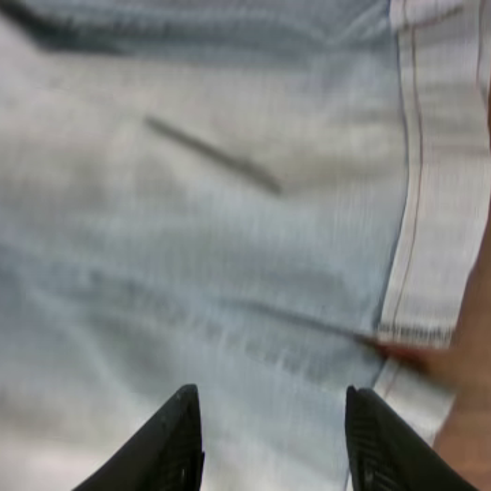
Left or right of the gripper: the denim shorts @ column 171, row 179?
Left.
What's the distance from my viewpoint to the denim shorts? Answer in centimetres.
~22.7 cm.
